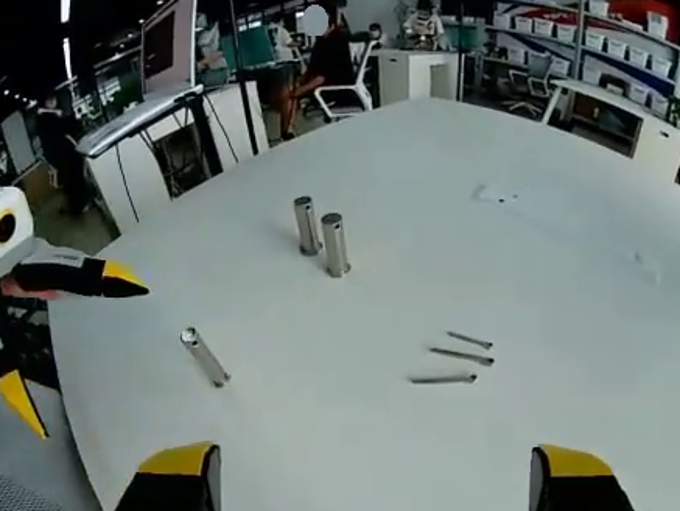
Please compare the spot at pixel x=271, y=228 and the spot at pixel x=556, y=290 and say which is nearer to the camera.
[A] the spot at pixel x=556, y=290
[B] the spot at pixel x=271, y=228
A
Please compare the spot at pixel x=543, y=80 and the spot at pixel x=618, y=242 and say which is nearer to the camera.
[A] the spot at pixel x=543, y=80
[B] the spot at pixel x=618, y=242
B
Report the point-to-point distance between the spot at pixel x=290, y=303 and the spot at pixel x=543, y=80.
[A] 479.6 centimetres
[B] 960.7 centimetres
A
Tell me the distance between the camera and the spot at pixel x=290, y=303.
[A] 19.4 centimetres
[B] 31.5 centimetres
B
